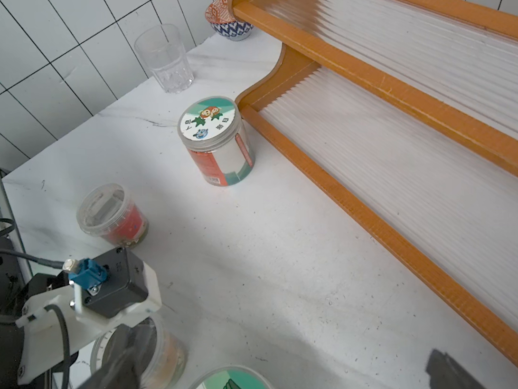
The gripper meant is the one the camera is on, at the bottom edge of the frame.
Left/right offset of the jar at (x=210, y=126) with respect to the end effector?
Left: 9.4 cm.

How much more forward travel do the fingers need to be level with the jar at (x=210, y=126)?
33.8 cm.

